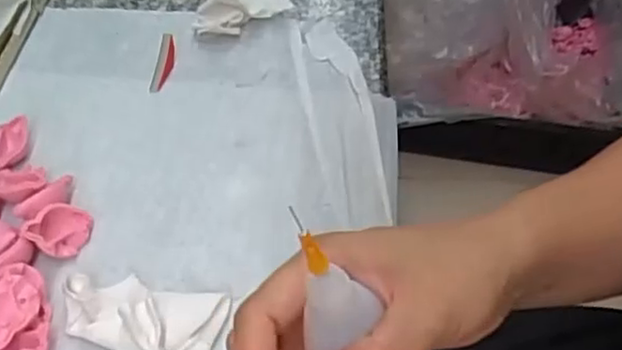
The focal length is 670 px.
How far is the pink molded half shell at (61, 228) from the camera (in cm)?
35.7
